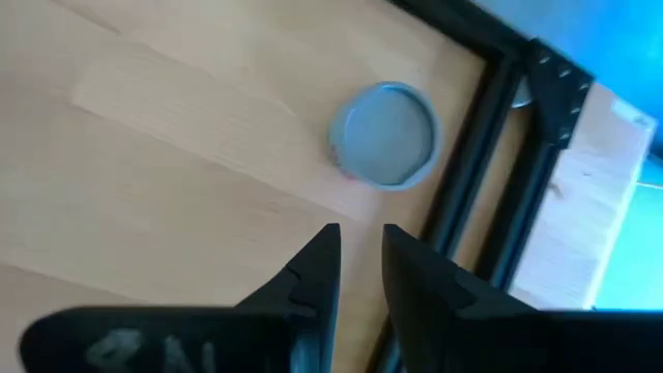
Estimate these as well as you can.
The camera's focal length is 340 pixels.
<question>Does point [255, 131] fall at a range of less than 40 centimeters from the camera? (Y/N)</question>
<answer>Y</answer>
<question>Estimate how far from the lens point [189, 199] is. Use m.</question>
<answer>approximately 0.207 meters</answer>
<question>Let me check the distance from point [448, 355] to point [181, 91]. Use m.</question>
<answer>approximately 0.201 meters</answer>
